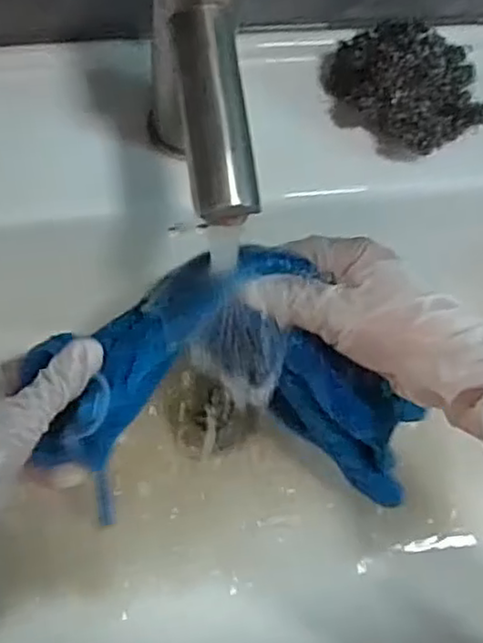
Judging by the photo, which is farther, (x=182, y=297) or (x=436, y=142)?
(x=436, y=142)

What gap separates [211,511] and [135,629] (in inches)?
3.74

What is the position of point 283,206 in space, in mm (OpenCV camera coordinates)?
(31, -83, 513)

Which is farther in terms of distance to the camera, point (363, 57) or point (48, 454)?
point (363, 57)

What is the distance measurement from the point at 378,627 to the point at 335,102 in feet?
1.114

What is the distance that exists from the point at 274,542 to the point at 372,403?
14.8cm

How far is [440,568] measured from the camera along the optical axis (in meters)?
0.446

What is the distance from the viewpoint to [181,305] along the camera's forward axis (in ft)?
1.133

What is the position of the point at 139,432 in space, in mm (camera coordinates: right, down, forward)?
(-76, 84, 499)

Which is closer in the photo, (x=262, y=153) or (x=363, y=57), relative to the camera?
(x=363, y=57)

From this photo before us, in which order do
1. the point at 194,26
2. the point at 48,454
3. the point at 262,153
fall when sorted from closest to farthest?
the point at 194,26, the point at 48,454, the point at 262,153

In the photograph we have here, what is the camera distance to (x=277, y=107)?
492 mm

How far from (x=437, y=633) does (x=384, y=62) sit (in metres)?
0.352

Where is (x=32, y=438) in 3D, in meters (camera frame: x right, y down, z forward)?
(-0.104, 0.059, 0.333)

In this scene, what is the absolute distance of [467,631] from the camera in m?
0.420

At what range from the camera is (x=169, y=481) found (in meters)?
0.483

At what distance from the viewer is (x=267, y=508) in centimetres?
47.7

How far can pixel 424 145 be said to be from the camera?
0.427 metres

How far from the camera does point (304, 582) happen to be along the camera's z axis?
45.0 cm

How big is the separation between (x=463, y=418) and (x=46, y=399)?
0.665ft

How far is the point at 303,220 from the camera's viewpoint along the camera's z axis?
1.691 feet

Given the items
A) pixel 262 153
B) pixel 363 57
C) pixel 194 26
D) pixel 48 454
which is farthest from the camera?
pixel 262 153

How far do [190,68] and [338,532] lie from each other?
31.6 centimetres
